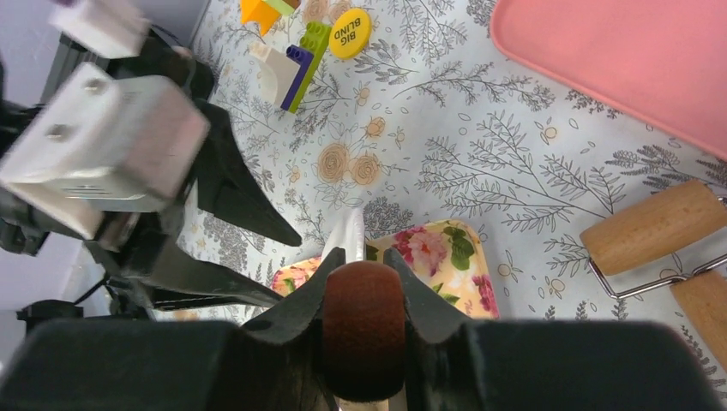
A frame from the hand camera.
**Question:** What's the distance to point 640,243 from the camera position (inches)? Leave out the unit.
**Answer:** 7.4

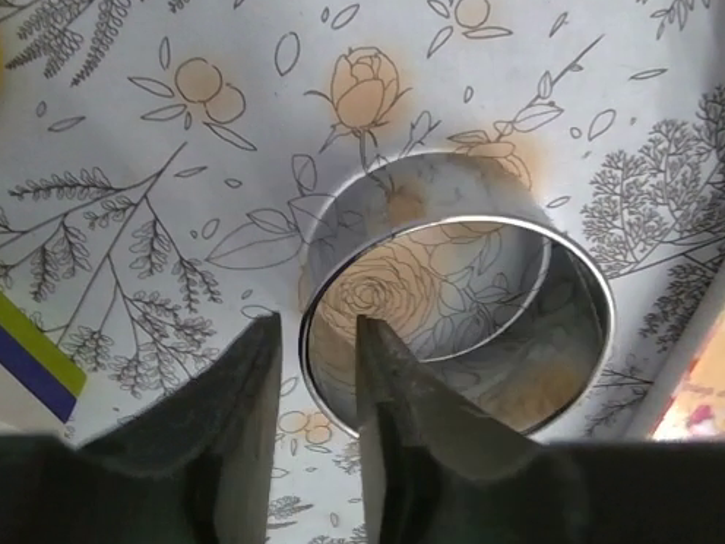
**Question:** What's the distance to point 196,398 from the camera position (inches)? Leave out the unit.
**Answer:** 3.6

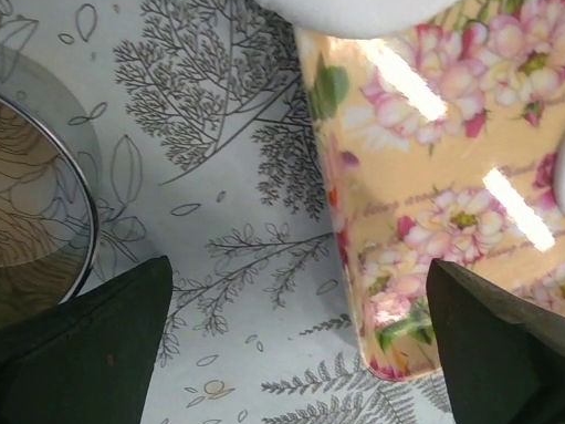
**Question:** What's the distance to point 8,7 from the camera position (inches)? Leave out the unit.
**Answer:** 4.5

